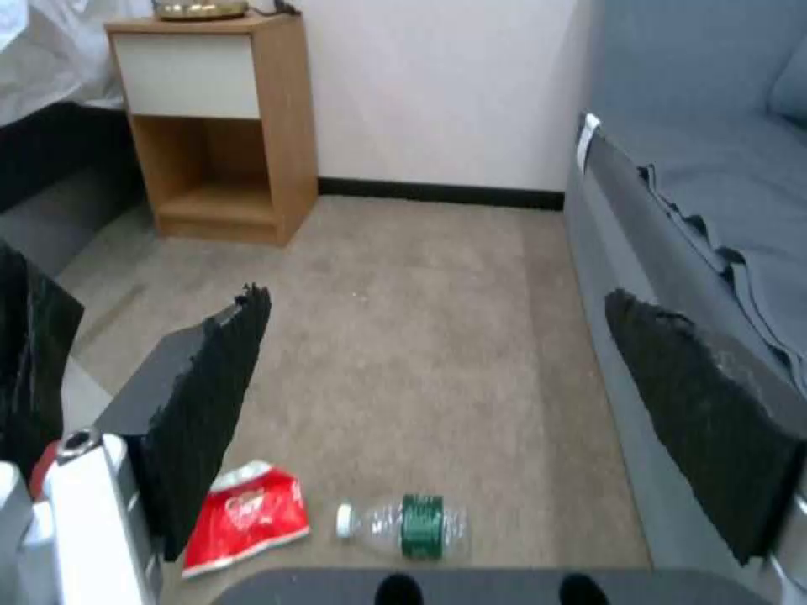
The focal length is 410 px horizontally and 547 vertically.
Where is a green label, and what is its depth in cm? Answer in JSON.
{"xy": [421, 523], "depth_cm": 53.4}
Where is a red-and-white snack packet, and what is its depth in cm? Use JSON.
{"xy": [253, 513], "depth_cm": 56.6}
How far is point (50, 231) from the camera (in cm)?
102.4
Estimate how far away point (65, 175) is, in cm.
101.2
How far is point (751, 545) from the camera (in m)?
0.076
